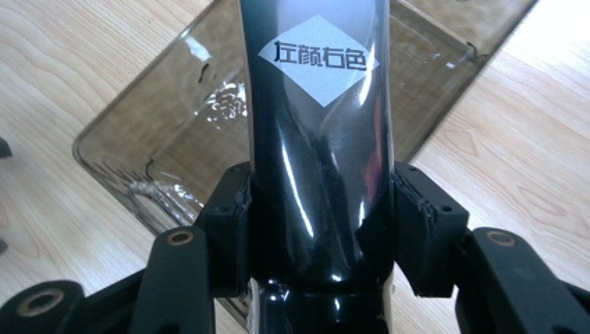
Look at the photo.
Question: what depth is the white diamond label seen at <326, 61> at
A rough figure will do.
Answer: 3 in

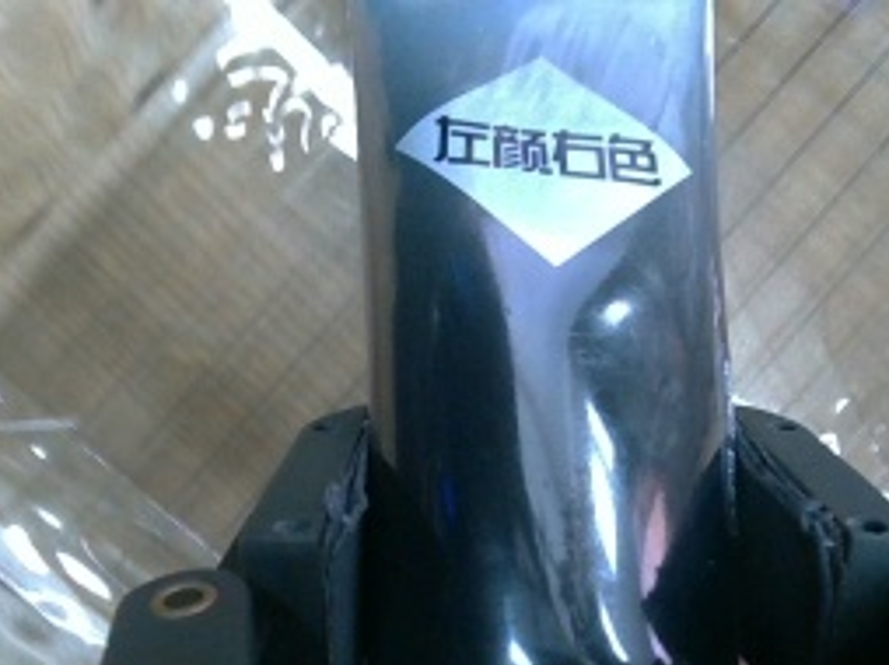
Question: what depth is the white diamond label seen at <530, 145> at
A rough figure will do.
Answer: 3 in

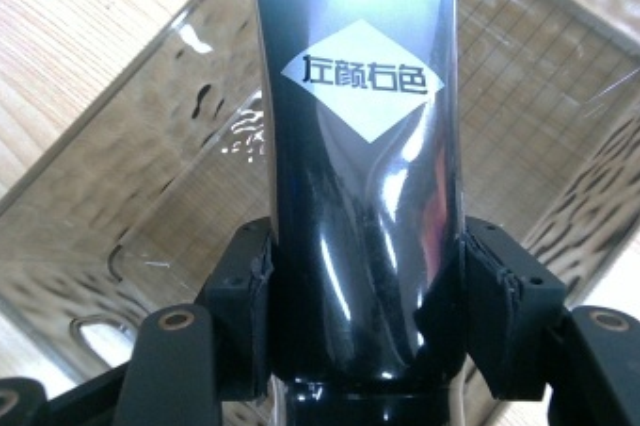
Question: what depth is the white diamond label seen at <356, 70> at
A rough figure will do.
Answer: 3 in

